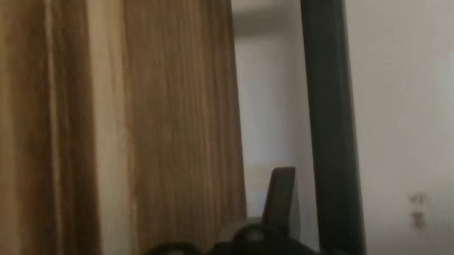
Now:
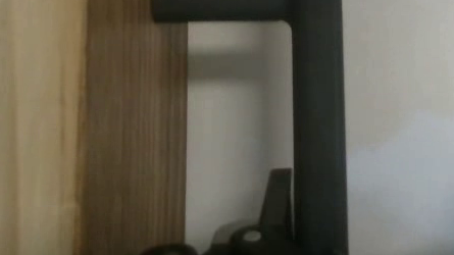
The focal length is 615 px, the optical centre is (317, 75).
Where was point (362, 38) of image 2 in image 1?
out of view
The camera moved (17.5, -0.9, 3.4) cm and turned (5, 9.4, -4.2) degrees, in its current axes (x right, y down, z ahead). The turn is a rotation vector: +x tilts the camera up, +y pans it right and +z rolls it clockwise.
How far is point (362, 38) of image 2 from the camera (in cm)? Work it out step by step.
Match in image 1: out of view, so can't triangulate
Depth ≈ 25.0 cm
